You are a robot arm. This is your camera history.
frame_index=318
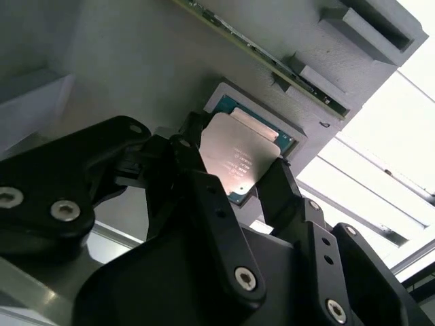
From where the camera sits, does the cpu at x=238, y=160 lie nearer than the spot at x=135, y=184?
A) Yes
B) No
B
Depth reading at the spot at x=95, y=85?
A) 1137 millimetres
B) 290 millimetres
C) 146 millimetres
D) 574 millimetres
C
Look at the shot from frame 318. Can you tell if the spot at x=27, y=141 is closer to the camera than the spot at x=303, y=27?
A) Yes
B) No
B
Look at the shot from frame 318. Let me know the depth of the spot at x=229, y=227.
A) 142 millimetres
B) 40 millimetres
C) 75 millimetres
C
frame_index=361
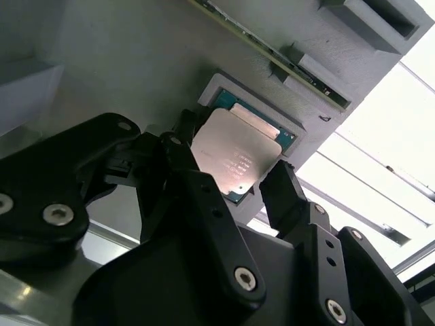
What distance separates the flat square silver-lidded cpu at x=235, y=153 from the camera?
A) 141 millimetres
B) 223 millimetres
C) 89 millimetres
A
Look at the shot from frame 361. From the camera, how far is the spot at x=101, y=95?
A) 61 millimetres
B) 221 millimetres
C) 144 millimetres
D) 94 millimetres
C
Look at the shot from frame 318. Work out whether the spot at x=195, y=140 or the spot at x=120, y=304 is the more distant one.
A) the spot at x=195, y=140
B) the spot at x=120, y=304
A
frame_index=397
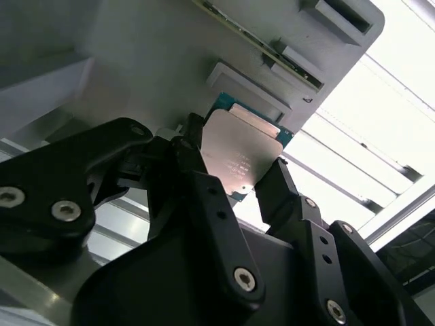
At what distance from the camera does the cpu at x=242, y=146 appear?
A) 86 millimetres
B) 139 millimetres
B
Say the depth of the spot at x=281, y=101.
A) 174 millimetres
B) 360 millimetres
A
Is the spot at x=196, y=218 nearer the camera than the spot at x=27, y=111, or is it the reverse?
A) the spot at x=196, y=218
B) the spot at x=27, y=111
A
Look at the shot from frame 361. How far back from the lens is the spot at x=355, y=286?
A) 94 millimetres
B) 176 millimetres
A
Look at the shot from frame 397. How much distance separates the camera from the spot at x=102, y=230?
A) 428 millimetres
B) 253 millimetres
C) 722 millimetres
B
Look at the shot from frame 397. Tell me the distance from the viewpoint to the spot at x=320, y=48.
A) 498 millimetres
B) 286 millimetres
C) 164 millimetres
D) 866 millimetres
C
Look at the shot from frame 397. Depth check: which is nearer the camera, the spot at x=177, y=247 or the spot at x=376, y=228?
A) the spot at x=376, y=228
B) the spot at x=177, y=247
B
